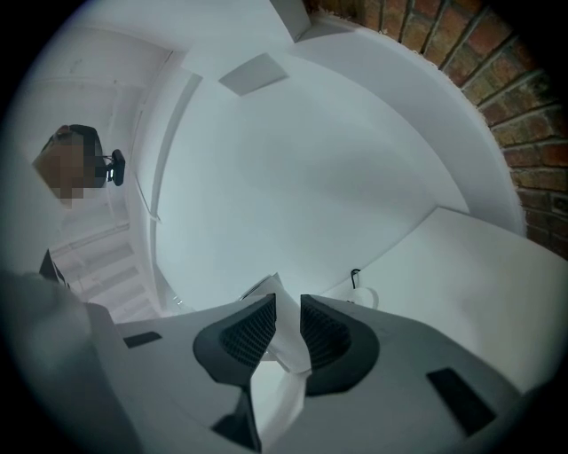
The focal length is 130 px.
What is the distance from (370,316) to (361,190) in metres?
0.380

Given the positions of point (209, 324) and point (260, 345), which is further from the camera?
point (260, 345)

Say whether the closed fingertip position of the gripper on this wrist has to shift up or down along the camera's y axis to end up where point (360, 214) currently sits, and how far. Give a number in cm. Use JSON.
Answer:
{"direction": "up", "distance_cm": 9.6}

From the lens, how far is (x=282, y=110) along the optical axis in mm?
371

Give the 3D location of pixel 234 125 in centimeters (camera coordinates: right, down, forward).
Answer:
(-22.0, -42.1, 44.8)

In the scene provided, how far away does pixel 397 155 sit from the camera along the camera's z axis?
0.950 feet

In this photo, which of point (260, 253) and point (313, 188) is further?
point (260, 253)

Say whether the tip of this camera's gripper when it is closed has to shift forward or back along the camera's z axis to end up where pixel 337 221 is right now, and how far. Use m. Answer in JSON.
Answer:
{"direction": "forward", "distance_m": 0.304}

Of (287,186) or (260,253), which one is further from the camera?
(260,253)

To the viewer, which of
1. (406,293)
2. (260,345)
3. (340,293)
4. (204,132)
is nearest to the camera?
(260,345)

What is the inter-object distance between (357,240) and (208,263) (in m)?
0.812

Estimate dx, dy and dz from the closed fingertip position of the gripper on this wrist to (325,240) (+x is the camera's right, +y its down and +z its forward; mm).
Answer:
(131, -10, 336)

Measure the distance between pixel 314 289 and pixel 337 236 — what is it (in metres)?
0.243

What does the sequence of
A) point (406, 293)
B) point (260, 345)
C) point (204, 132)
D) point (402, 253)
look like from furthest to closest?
point (204, 132) > point (402, 253) > point (406, 293) > point (260, 345)

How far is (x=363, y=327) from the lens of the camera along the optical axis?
0.171 feet

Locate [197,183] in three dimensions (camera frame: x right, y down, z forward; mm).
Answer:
(-476, -236, 603)

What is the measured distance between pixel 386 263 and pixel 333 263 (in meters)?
0.176

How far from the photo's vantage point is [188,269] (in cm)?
88.2

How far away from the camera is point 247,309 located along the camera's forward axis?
77 mm

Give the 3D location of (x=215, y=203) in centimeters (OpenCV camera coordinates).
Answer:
(-34.8, -11.7, 58.5)

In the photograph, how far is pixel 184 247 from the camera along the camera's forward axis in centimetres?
81.8

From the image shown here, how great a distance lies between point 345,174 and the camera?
0.364 m

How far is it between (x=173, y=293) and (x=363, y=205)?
2140mm

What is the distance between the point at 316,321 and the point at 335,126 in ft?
1.524

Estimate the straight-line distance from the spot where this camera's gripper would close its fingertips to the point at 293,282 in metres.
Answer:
0.464

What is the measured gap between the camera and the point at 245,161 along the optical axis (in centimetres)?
47.4

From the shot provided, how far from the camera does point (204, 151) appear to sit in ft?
1.760
